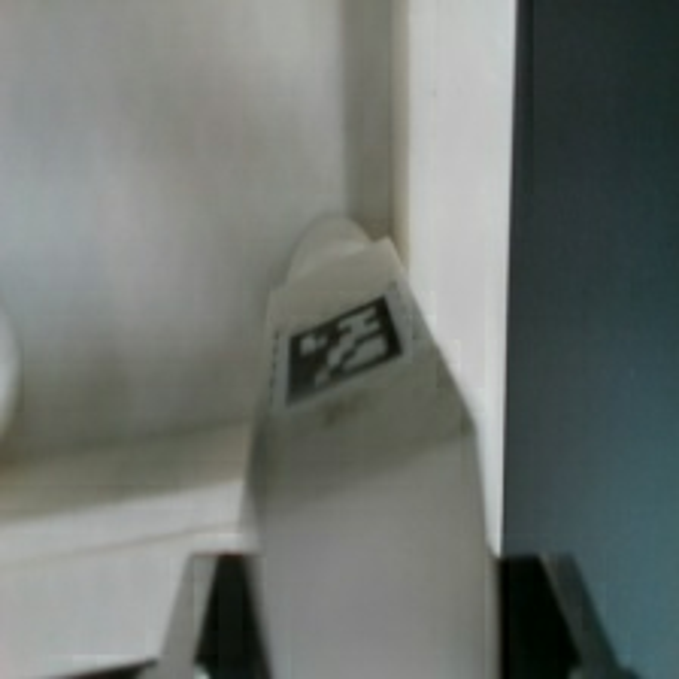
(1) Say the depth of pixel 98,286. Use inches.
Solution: Approximately 5.9 in.
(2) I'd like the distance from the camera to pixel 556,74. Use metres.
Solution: Approximately 0.155 m.
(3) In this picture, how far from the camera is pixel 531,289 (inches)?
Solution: Its depth is about 6.5 in.
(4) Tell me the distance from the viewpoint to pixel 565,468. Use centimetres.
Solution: Looks like 17.5 cm.
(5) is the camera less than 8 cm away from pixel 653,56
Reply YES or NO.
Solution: NO
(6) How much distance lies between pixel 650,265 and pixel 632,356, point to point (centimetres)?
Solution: Best guess: 1.9 cm.
